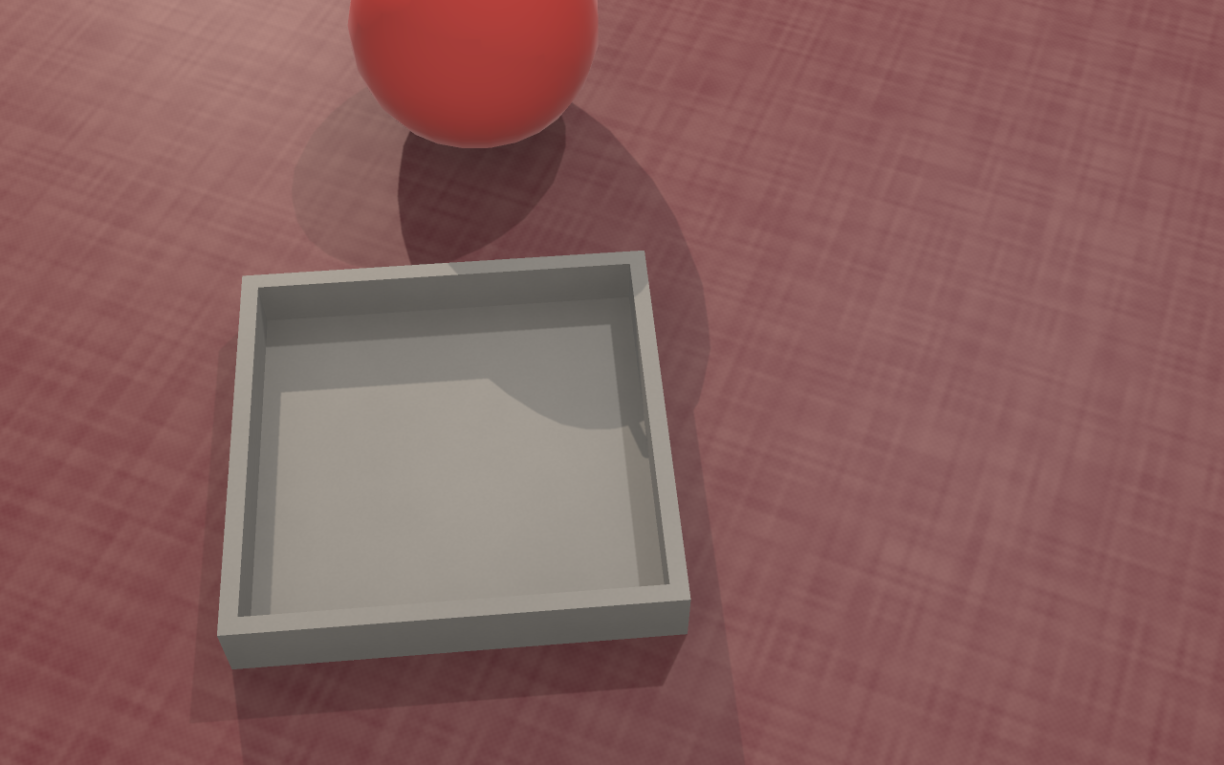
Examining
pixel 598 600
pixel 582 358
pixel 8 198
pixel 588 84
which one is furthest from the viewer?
pixel 588 84

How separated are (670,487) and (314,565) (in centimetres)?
8.4

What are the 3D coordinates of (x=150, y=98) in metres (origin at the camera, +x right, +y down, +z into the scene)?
(-0.135, -0.083, 0.448)

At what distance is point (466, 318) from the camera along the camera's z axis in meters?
0.396

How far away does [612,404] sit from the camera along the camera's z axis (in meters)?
0.380

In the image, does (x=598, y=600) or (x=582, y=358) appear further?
(x=582, y=358)

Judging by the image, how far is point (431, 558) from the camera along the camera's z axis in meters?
0.354

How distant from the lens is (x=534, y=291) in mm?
395

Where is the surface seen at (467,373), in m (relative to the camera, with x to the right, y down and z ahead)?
(-0.037, -0.002, 0.386)

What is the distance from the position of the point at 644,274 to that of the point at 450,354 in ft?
0.174

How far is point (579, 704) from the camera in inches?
13.25

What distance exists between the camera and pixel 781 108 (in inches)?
17.59

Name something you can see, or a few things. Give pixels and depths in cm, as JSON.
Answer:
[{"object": "tray", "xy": [448, 463], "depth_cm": 37.0}]

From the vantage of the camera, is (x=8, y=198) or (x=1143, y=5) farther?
(x=1143, y=5)

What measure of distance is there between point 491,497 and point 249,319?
0.076 metres

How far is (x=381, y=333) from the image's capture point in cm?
39.3

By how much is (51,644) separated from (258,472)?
0.198 feet

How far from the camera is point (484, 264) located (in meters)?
0.390
